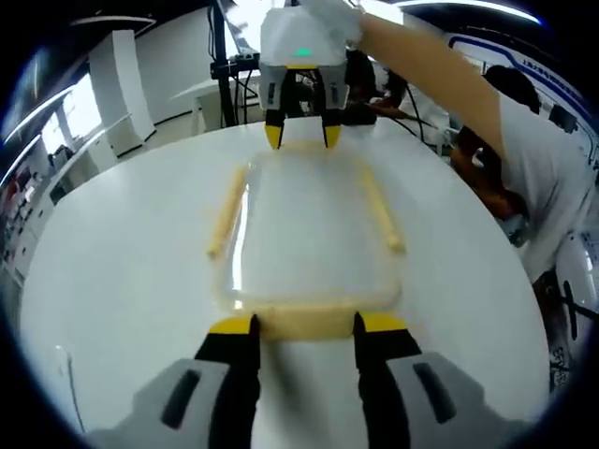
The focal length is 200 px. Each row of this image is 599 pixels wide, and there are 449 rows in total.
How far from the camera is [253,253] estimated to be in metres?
0.158

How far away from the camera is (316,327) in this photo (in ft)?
0.377

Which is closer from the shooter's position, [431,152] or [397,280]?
[397,280]

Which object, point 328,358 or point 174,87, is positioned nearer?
point 328,358

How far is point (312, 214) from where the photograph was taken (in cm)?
18.5

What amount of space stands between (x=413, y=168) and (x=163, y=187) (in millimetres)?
359

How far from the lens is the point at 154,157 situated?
1.016 feet

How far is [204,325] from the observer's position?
11.6 centimetres

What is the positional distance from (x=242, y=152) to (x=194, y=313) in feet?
0.761

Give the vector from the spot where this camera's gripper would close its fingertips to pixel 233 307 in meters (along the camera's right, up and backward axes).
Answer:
(-0.049, -0.010, -0.003)

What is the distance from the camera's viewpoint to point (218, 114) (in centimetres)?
178.6

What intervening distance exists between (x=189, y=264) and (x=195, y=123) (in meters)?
1.895

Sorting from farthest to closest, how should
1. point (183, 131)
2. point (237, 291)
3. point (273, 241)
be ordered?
point (183, 131) > point (273, 241) > point (237, 291)

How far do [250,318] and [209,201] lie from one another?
0.154 m

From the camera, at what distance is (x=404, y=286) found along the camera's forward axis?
133mm

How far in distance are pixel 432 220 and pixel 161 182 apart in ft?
1.199

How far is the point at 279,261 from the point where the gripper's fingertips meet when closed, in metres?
0.039

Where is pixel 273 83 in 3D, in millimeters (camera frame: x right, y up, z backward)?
(-33, 151, -174)

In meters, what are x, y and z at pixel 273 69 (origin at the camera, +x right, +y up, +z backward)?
(-0.032, 0.158, -0.157)

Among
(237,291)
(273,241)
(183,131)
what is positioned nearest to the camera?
(237,291)

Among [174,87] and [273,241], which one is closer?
[273,241]

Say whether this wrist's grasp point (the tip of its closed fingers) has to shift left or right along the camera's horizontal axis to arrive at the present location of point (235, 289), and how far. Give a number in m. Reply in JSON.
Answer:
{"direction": "left", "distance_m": 0.049}

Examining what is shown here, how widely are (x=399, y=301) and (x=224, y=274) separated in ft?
0.448

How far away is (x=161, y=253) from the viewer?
158 millimetres

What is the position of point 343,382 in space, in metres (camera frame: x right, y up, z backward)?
(0.025, -0.099, -0.092)

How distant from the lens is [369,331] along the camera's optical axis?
0.269ft

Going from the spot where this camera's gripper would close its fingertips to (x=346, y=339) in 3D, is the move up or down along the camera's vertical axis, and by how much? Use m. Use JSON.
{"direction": "down", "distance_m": 0.026}
